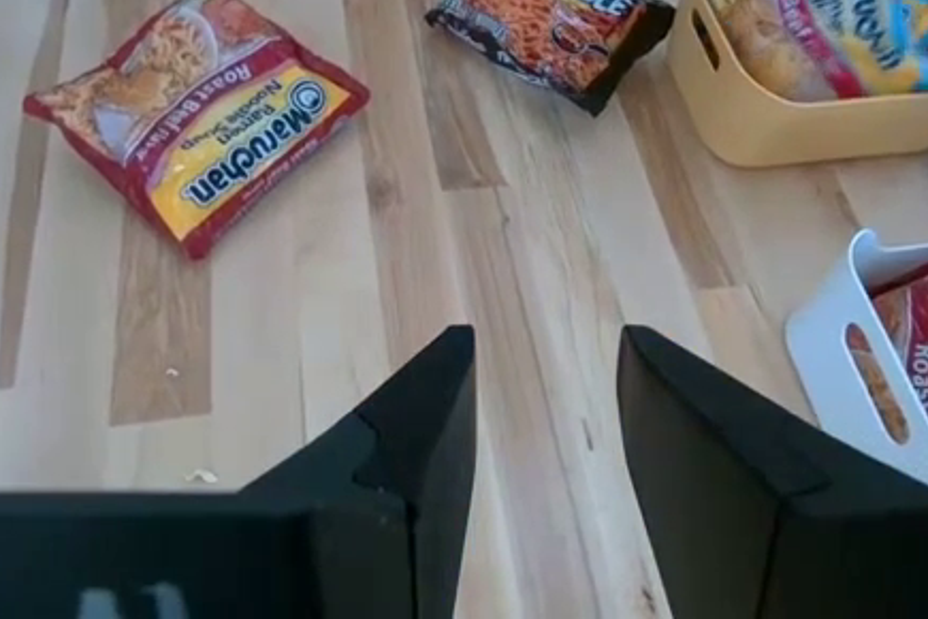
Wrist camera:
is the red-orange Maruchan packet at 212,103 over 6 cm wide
Yes.
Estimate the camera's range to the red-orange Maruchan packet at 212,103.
38.1 cm.
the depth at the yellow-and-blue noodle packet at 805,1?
38.6 cm.
